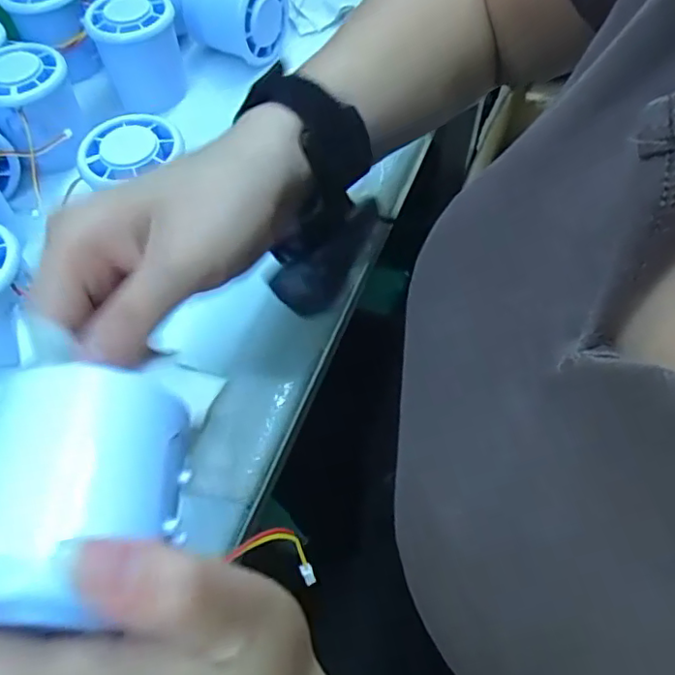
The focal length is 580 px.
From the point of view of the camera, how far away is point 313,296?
26.4 cm

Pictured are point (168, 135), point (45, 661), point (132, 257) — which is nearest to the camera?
point (45, 661)

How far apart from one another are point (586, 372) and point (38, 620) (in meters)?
0.139

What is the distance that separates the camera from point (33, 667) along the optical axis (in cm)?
11.1

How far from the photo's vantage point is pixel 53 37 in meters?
0.401

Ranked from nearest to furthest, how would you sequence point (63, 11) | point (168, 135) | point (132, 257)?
1. point (132, 257)
2. point (168, 135)
3. point (63, 11)

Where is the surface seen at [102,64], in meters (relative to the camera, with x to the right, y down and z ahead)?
(-0.174, -0.198, 0.430)

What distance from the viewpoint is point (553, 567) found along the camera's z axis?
0.146 m

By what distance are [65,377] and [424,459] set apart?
4.63 inches

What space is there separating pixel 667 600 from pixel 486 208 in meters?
0.124

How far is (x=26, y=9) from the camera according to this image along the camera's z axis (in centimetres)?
38.7

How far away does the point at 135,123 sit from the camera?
0.319 metres

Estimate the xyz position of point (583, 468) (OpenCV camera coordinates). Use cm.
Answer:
(6.0, 3.3, 14.3)

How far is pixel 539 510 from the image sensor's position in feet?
0.492

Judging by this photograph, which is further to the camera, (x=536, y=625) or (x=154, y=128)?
(x=154, y=128)

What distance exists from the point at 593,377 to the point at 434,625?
0.097 meters

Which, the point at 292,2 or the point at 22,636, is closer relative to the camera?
the point at 22,636

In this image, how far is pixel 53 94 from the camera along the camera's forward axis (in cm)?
34.7

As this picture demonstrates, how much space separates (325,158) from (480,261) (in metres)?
0.079

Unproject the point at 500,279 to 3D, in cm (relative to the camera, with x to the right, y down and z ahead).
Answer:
(5.1, -1.7, 18.6)

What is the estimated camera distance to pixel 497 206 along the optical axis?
0.634ft

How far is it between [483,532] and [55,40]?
42.4 cm

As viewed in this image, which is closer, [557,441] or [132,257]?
[557,441]
